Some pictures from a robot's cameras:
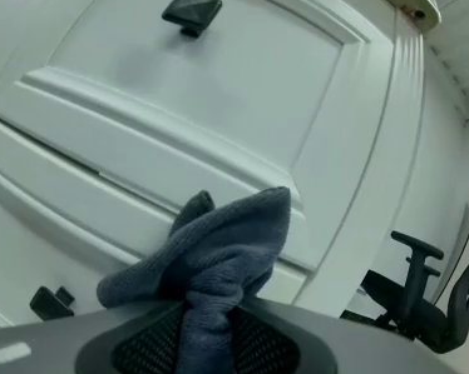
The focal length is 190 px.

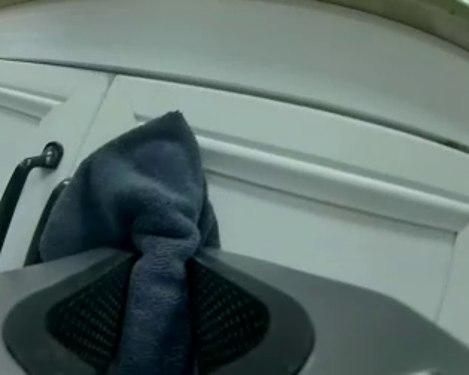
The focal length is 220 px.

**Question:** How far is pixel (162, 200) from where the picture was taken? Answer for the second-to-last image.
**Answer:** Pixel (162, 200) sits about 9.8 cm away.

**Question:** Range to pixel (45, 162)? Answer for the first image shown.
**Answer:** Roughly 8.2 cm.

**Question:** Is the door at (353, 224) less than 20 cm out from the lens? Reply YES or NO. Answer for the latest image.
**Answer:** YES

